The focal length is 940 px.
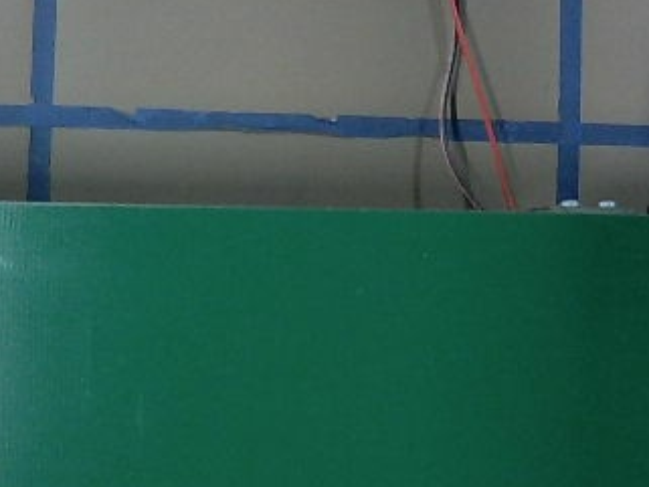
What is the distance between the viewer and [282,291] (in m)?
0.350

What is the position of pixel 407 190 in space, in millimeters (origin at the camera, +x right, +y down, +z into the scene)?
(37, -24, 424)

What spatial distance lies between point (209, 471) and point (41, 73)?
19.3 cm

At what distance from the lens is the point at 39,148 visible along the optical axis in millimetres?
417

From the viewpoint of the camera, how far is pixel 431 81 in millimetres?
424

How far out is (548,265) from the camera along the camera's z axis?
355 mm

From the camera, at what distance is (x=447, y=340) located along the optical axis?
1.157 feet

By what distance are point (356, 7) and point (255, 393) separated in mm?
182

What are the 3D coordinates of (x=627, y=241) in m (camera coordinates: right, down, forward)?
(0.114, -0.001, 0.356)

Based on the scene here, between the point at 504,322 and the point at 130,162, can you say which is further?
the point at 130,162

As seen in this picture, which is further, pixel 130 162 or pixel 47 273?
pixel 130 162

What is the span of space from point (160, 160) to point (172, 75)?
3.8 cm

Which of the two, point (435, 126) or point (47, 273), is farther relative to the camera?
point (435, 126)

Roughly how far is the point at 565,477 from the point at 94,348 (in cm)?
18.3

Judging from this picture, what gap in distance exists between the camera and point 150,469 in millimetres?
347

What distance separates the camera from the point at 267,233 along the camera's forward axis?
349 mm

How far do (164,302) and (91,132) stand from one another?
4.27 inches

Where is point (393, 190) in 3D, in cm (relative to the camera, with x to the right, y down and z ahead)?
(3.1, -2.4, 42.3)

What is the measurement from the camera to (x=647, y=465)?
1.167ft

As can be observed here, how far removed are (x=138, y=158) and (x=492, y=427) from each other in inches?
7.57

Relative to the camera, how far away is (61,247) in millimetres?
348
